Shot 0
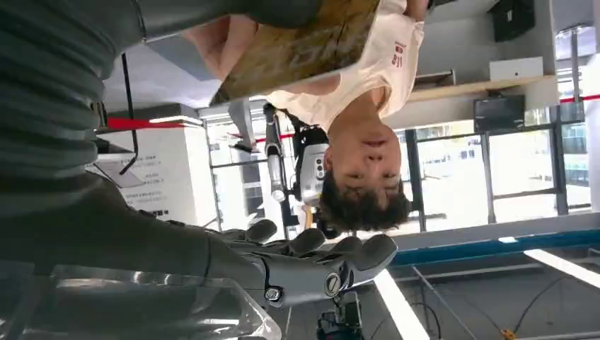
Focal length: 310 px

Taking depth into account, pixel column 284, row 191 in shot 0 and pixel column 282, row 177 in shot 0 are 0.09 m apart.
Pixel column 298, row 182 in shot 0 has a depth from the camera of 1.82 m.
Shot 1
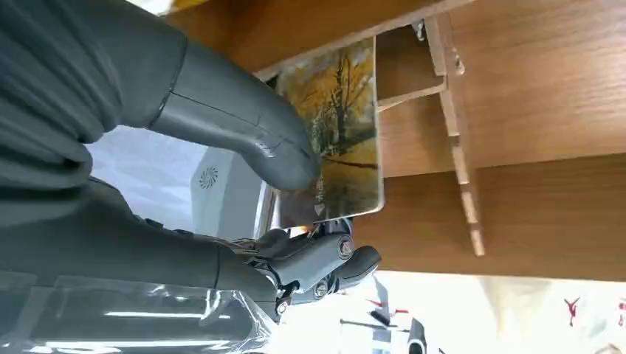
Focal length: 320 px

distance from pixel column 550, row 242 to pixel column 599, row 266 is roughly 0.02 m
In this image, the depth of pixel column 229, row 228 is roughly 1.15 m.
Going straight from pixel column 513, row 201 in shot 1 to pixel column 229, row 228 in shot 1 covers 1.06 m.
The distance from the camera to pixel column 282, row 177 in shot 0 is 1.83 m.
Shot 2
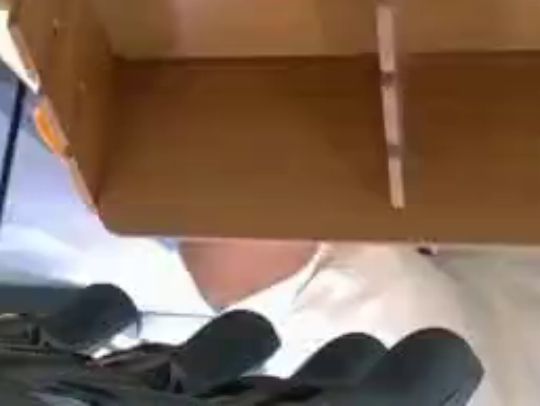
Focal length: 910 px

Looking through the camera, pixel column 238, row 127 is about 0.27 m away.
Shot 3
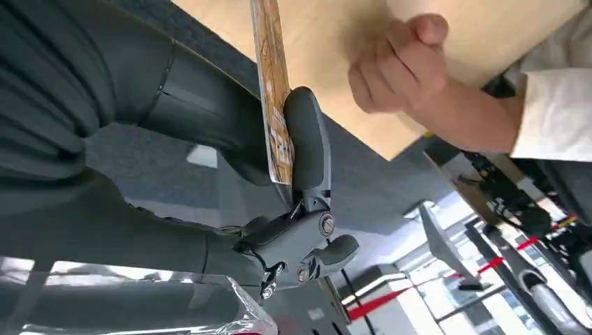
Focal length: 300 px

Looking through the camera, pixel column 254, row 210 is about 1.11 m away.
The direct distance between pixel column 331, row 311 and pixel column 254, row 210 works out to 0.43 m.
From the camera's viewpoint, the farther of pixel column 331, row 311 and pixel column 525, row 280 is pixel column 525, row 280.
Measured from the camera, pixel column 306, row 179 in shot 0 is 1.78 m away.
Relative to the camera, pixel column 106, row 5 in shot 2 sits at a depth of 0.26 m.
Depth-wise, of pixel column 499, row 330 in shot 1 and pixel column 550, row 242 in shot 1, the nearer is pixel column 550, row 242 in shot 1.
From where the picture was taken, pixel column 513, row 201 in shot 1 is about 0.18 m away.
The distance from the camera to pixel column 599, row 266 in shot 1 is 0.15 m.
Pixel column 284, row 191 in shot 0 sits 1.81 m from the camera.
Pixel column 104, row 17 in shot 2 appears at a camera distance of 0.26 m.
